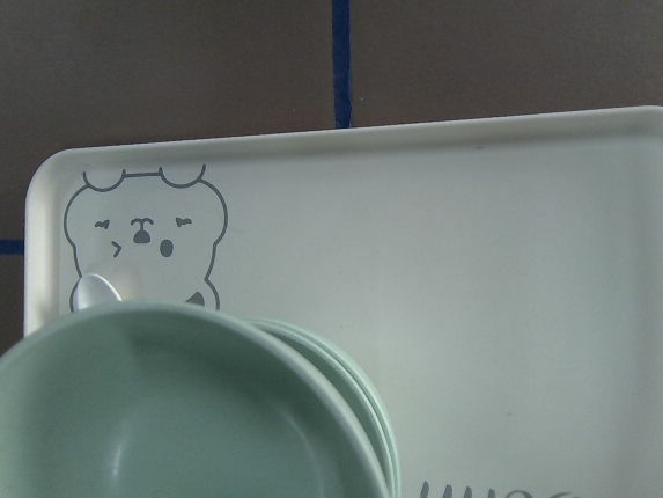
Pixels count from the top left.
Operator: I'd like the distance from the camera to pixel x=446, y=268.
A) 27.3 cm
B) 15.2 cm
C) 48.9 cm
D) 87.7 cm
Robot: A
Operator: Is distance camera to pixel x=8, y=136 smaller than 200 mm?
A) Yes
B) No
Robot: B
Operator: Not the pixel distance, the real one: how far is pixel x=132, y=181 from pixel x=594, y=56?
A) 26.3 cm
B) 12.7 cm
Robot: A
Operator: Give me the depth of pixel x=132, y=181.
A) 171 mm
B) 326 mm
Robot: B
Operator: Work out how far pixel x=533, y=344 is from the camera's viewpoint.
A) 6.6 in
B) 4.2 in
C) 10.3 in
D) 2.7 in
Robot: C
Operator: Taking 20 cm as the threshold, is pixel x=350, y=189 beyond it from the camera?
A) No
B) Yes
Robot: B
